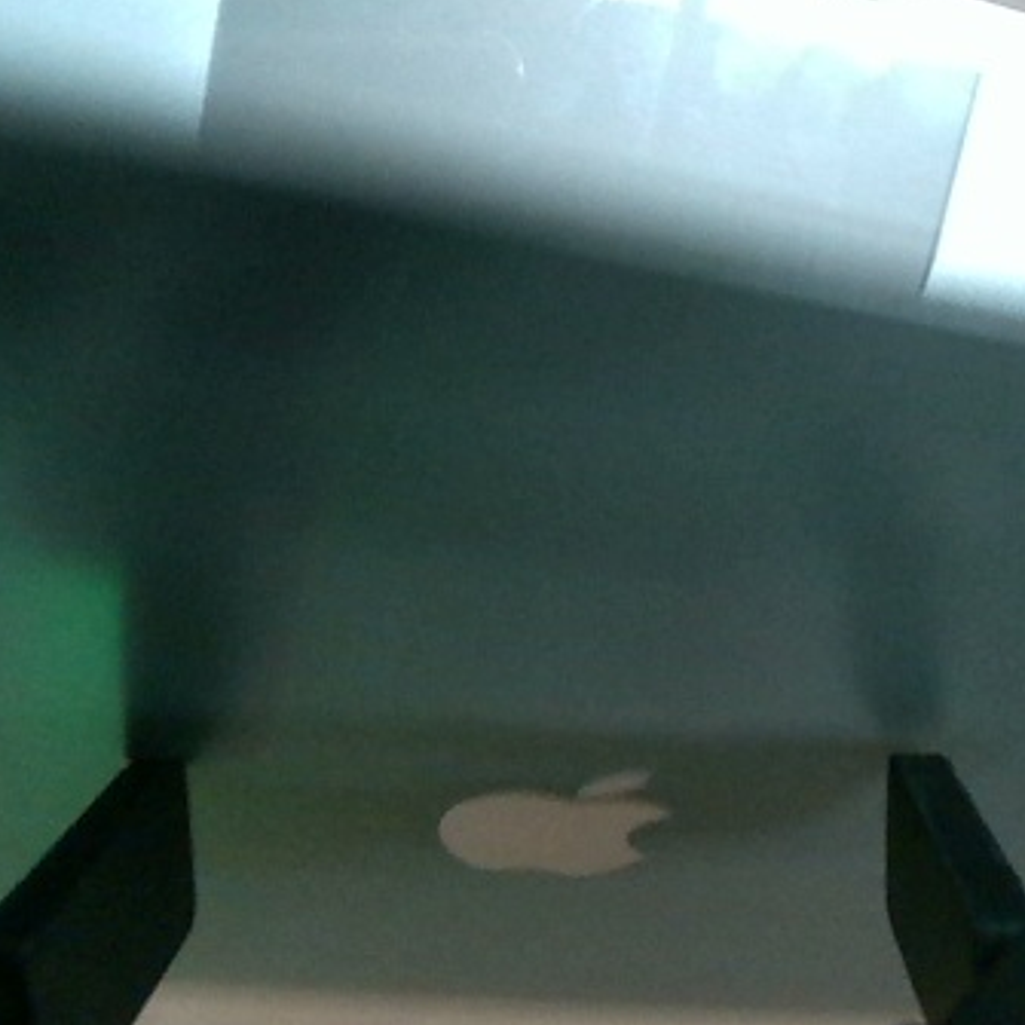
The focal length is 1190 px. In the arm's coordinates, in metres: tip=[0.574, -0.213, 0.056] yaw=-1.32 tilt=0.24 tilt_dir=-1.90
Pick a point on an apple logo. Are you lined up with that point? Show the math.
Apple logo: pixel (540, 824)
Where the gripper would land: (544, 785)
Error right in the picture ~ -0.002 m
Error up in the picture ~ -0.004 m
Picture right, in the arm's axes = (cos(yaw), sin(yaw)) = (cos(-1.32), sin(-1.32)) = (0.248, -0.969)
Picture up, in the arm's axes = (-sin(yaw), cos(yaw)) = (0.969, 0.248)
Move = error right * picture right + error up * picture up = -0.002 * (0.248, -0.969) + (-0.004) * (0.969, 0.248) = (-0.004, 0.001) m
Goal = tip + move = (0.574, -0.213) + (-0.004, 0.001) = (0.570, -0.212) m
Distance to move = sqrt((-0.004)**2 + 0.001**2) = 0.004 m
Lined up (within 0.02 m)? 0.004 < 0.02, so yes
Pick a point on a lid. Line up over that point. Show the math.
Lid: pixel (610, 509)
Where the gripper would land: (544, 785)
Error right in the picture ~ 0.000 m
Error up in the picture ~ 0.058 m
Picture right, in the arm's axes = (cos(yaw), sin(yaw)) = (cos(-1.32), sin(-1.32)) = (0.248, -0.969)
Picture up, in the arm's axes = (-sin(yaw), cos(yaw)) = (0.969, 0.248)
Move = error right * picture right + error up * picture up = 0.000 * (0.248, -0.969) + 0.058 * (0.969, 0.248) = (0.056, 0.014) m
Goal = tip + move = (0.574, -0.213) + (0.056, 0.014) = (0.630, -0.199) m
Distance to move = sqrt(0.056**2 + 0.014**2) = 0.058 m
Lined up already (within 0.02 m)? 0.058 >= 0.02, so no
